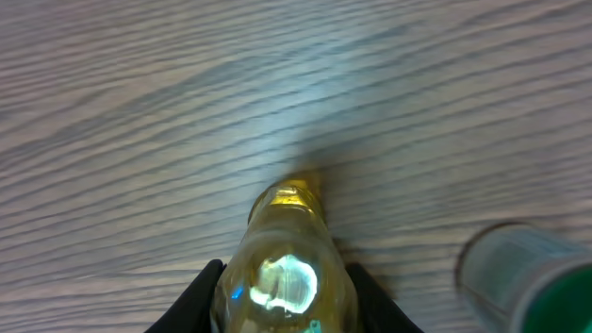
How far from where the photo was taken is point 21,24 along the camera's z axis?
0.192 meters

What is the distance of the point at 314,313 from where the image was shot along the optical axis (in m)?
0.065

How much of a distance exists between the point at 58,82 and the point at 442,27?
0.783 ft

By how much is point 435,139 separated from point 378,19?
78mm

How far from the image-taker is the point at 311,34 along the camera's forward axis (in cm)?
18.0

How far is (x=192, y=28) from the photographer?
0.606 feet

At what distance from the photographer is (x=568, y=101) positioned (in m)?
0.173

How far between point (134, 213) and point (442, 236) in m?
0.196

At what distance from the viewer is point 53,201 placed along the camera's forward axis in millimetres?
202

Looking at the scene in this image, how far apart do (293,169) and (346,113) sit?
4.6 cm

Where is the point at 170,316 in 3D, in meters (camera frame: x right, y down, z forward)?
(-0.026, 0.030, 0.062)

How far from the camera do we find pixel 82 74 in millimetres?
192

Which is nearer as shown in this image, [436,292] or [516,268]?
[516,268]

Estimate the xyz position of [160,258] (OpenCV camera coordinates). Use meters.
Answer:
(-0.089, 0.060, 0.200)

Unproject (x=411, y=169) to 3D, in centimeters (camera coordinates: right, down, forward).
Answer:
(6.9, 0.2, 18.3)

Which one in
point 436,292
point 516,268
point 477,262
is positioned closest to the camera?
point 516,268

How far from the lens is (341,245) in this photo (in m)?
0.191

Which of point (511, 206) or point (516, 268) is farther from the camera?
point (511, 206)

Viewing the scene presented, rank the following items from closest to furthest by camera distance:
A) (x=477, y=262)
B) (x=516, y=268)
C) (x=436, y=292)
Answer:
1. (x=516, y=268)
2. (x=477, y=262)
3. (x=436, y=292)

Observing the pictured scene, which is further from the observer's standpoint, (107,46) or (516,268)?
(107,46)

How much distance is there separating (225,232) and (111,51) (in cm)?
13.5

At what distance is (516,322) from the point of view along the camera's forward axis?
0.424ft

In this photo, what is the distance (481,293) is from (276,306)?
140 mm
